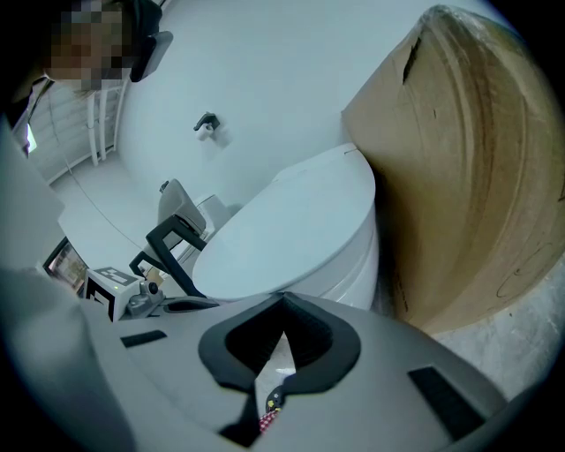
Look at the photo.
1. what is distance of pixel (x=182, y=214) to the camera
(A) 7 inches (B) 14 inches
B
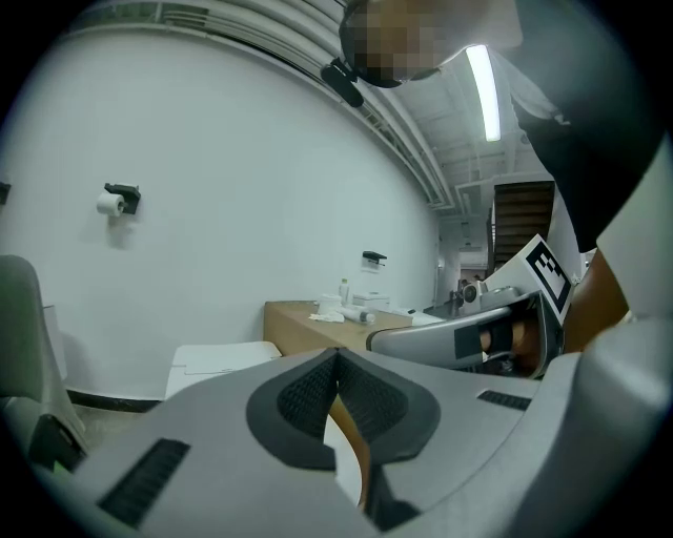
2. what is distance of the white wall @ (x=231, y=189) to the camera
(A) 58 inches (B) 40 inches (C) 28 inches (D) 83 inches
C
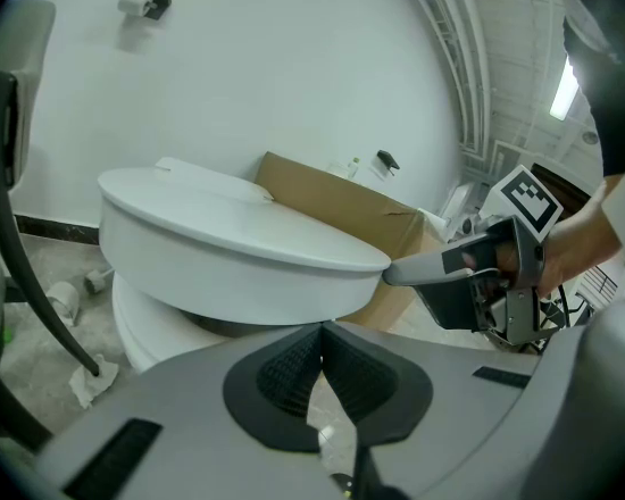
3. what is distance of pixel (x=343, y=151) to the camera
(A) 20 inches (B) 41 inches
B
